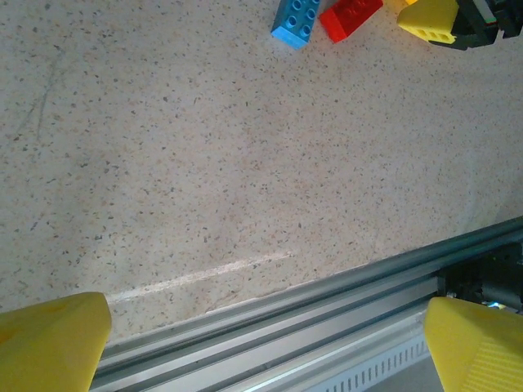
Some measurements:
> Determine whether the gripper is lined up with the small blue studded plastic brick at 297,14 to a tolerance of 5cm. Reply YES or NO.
NO
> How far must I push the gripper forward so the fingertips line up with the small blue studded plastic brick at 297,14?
26.2cm
